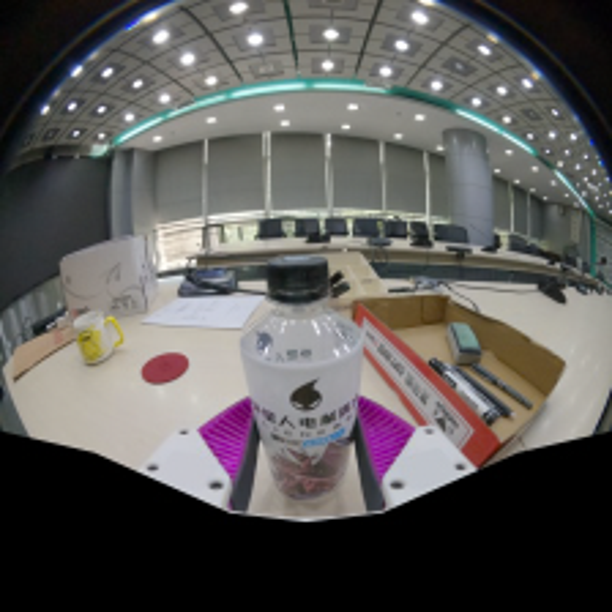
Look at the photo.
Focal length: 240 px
Can you tell me whether the point at column 310, row 184 or the pale table at pixel column 192, row 329 is closer to the camera?
pale table at pixel column 192, row 329
Can you tell me whether the white box at pixel column 107, row 271 or the flat red disc at pixel column 165, row 367 is closer to the camera?
flat red disc
Can you tell me whether the point at column 304, row 121 or the open cardboard box at pixel column 471, row 364 is closer to the camera?
open cardboard box at pixel column 471, row 364
